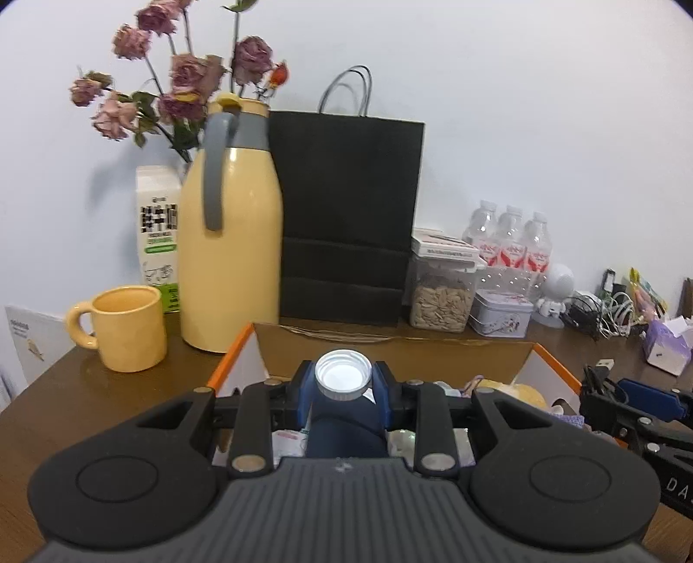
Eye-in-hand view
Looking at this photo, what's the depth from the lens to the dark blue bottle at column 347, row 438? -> 0.186m.
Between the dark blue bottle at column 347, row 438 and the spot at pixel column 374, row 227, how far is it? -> 0.356m.
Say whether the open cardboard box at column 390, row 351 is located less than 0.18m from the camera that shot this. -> Nope.
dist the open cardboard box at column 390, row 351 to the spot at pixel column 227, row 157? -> 0.281m.
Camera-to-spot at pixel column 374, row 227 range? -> 0.485m.
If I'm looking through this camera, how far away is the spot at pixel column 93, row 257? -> 0.606m.
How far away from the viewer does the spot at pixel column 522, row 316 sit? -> 0.514m.
